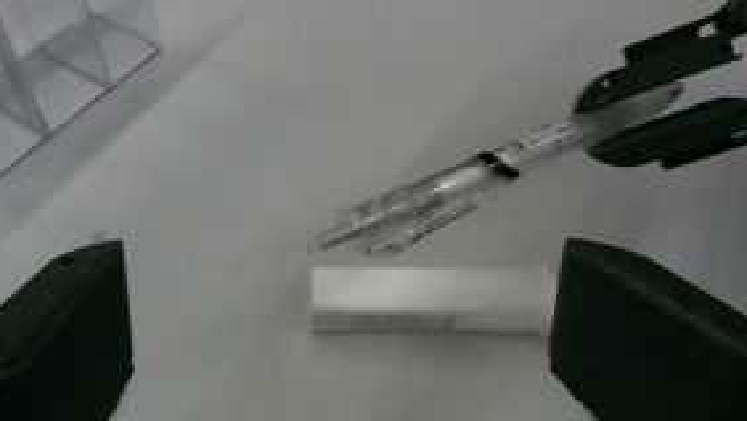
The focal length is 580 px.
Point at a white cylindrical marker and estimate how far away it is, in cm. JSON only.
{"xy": [369, 300], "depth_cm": 20.7}
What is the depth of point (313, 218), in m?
0.253
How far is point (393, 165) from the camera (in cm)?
27.2
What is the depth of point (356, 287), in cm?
21.0
